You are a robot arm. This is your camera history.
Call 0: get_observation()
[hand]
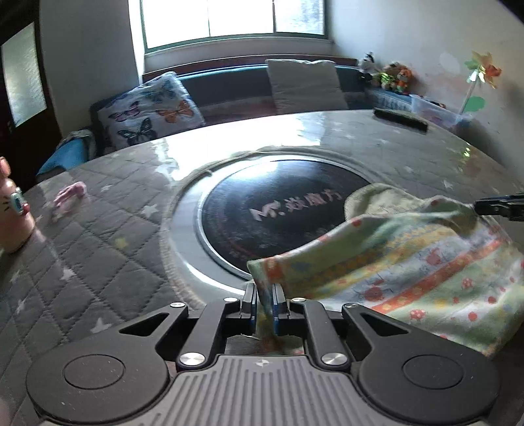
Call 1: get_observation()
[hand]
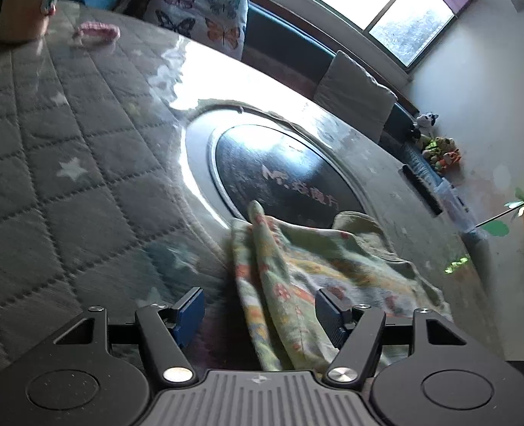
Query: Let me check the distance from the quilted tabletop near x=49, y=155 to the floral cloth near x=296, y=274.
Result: 208 millimetres
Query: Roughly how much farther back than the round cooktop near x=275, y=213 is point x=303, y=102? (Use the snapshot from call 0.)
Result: 1368 millimetres
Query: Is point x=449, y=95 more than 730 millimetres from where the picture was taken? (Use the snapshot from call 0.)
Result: yes
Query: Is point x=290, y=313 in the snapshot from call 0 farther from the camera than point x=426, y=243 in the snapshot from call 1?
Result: no
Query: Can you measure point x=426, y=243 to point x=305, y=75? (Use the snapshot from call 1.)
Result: 1625 millimetres
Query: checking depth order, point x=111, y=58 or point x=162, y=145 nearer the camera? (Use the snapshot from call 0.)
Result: point x=162, y=145
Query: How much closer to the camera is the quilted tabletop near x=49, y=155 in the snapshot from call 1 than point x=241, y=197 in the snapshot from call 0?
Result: 131 millimetres
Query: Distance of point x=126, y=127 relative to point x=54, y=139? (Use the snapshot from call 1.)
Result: 71 millimetres
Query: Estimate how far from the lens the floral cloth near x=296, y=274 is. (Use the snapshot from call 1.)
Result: 202 millimetres
